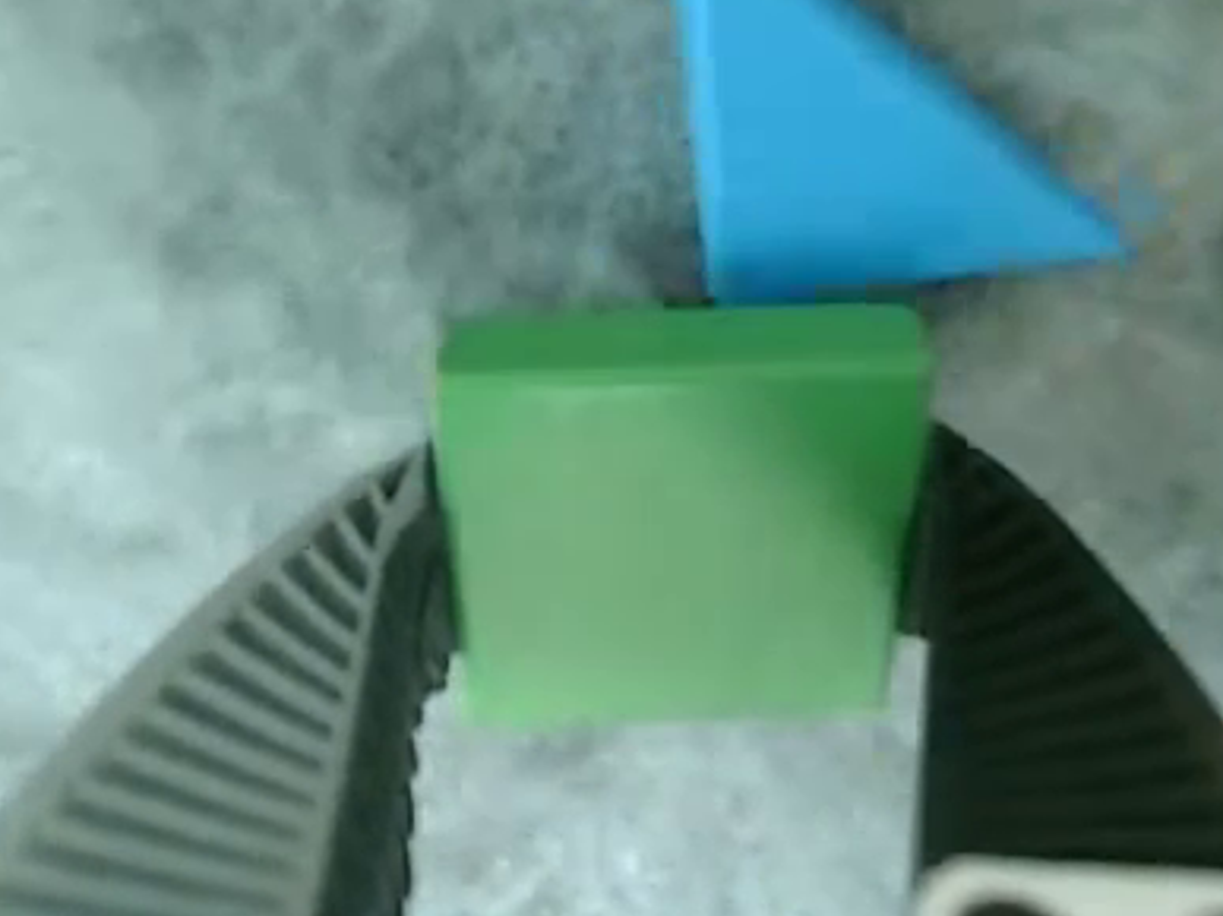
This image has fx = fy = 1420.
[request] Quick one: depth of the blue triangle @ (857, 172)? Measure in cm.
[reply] About 11cm
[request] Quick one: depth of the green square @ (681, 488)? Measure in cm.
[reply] About 11cm
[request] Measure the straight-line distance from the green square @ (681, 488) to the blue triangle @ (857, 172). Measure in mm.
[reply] About 29mm
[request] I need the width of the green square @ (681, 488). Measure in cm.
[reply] About 4cm
